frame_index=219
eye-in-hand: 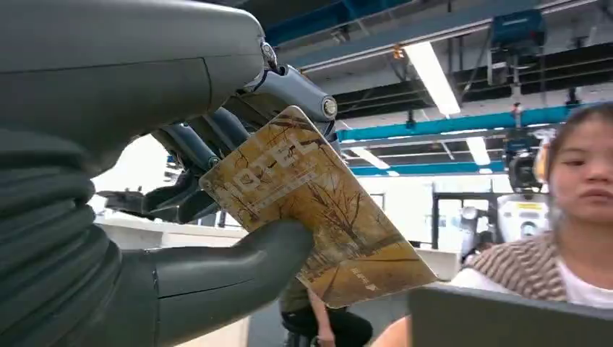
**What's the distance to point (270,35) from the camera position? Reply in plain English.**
The range from the camera to point (270,35) is 2.89 meters.

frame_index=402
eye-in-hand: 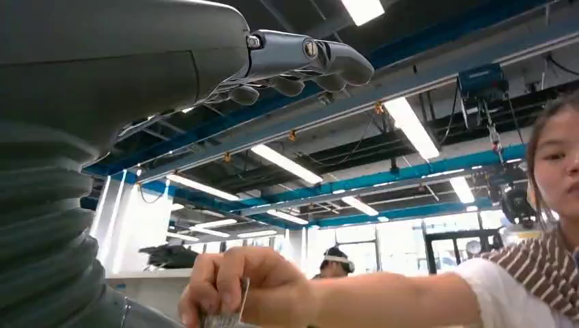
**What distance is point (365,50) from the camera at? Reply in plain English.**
Seen from the camera, point (365,50) lies at a depth of 2.48 meters.

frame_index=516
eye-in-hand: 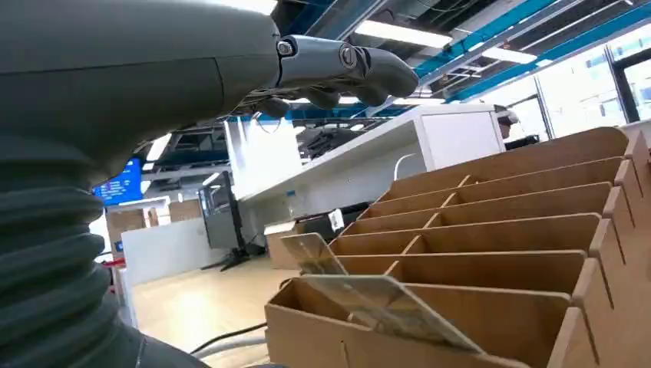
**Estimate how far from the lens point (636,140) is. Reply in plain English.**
Point (636,140) has a depth from the camera of 0.17 meters.

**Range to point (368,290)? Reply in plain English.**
Looking through the camera, point (368,290) is about 0.11 meters away.

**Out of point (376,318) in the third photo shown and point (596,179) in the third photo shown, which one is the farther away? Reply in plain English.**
As for point (376,318) in the third photo shown and point (596,179) in the third photo shown, the farther away is point (596,179) in the third photo shown.

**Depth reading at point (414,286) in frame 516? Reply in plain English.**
The depth of point (414,286) in frame 516 is 0.16 meters.

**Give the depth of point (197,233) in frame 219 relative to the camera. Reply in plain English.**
Looking through the camera, point (197,233) in frame 219 is about 0.55 meters away.

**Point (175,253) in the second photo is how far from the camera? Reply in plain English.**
Measured from the camera, point (175,253) in the second photo is 0.77 meters away.

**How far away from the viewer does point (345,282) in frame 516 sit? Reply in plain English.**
Relative to the camera, point (345,282) in frame 516 sits at a depth of 0.12 meters.

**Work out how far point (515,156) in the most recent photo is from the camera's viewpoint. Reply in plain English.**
Point (515,156) in the most recent photo is at a depth of 0.22 meters.

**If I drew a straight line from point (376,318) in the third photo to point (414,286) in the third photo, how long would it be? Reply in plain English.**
From point (376,318) in the third photo to point (414,286) in the third photo it is 0.03 meters.

